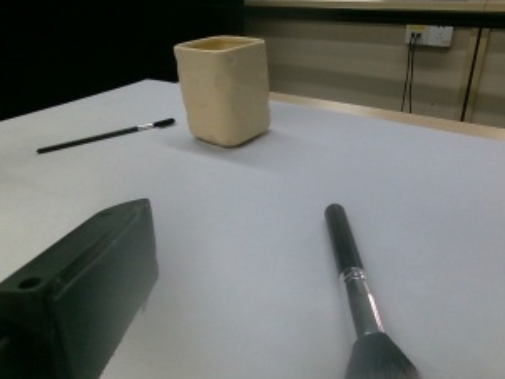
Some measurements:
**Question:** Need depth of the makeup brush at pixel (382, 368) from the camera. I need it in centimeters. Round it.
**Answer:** roughly 16cm

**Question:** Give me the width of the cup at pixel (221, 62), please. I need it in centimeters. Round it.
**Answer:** roughly 10cm

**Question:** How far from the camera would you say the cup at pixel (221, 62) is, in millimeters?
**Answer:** roughly 363mm

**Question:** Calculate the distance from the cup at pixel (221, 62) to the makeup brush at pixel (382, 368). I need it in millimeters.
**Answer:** roughly 311mm

